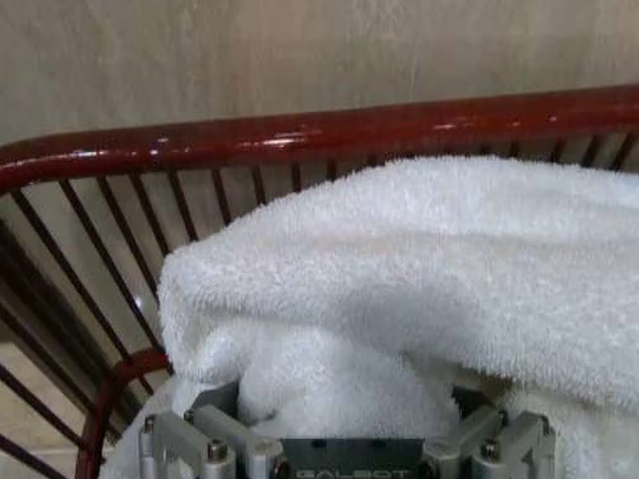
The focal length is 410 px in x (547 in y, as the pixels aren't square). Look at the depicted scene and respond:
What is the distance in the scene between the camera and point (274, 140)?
0.625ft

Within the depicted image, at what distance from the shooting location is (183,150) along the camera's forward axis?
0.190 metres

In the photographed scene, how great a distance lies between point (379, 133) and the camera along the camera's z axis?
18.4 centimetres

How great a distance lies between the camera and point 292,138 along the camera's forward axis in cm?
19.0

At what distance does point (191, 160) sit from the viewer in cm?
19.0

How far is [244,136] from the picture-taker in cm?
19.1

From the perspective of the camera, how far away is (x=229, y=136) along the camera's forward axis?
7.52 inches
